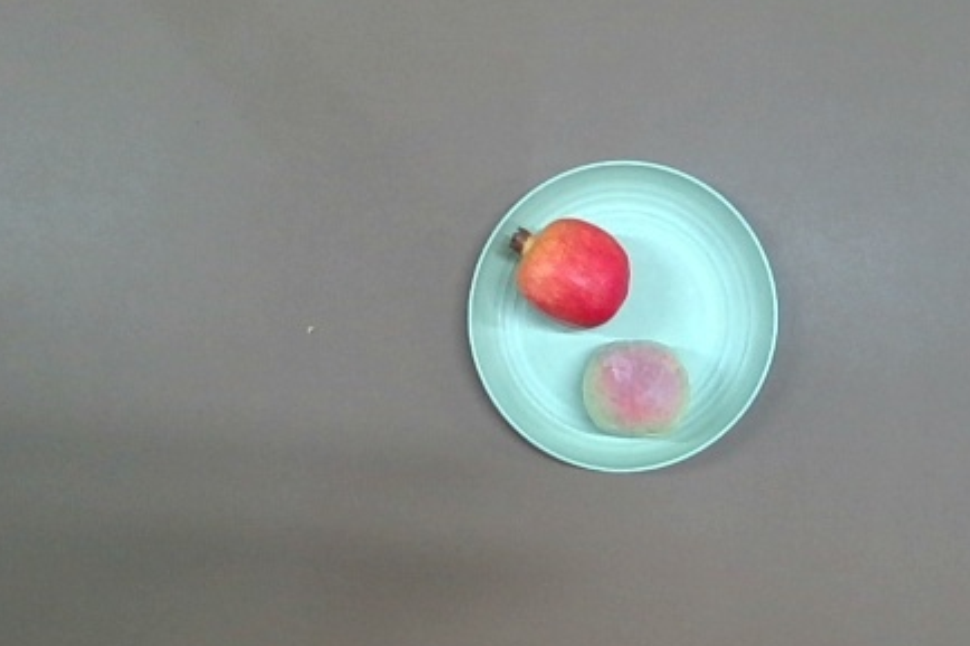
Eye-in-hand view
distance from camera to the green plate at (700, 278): 65 cm
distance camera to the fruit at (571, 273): 59 cm
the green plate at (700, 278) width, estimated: 23 cm
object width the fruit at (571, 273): 8 cm
